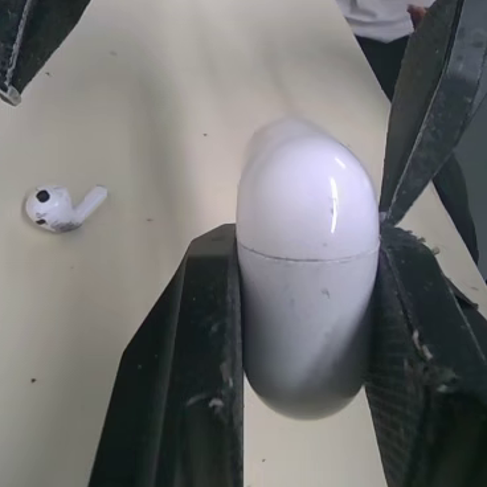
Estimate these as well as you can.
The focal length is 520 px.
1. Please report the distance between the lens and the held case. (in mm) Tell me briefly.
Maybe 68 mm.
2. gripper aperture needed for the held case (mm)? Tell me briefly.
Just about 19 mm.
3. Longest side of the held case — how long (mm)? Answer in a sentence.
I'd put the held case at 44 mm.
